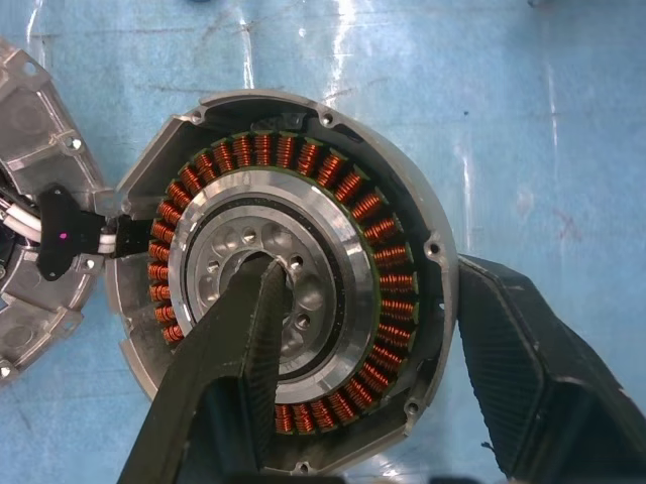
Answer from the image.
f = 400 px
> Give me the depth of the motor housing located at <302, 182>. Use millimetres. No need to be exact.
I'd say 97mm.
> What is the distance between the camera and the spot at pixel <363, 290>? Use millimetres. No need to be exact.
I'd say 97mm.
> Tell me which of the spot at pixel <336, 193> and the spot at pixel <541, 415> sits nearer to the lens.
The spot at pixel <541, 415> is nearer.
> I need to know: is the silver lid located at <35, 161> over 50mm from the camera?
Yes.
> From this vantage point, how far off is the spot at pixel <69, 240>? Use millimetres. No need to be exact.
About 106mm.
